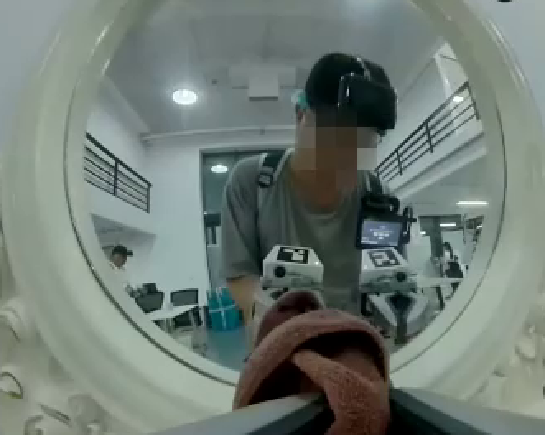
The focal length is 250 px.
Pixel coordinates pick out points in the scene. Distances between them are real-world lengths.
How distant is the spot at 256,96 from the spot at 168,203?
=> about 306.6 cm
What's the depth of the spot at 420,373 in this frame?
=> about 14.6 cm
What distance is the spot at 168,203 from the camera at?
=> about 610.5 cm
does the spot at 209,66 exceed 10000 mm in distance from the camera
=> no
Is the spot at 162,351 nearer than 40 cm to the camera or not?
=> yes
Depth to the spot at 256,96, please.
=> about 574.6 cm
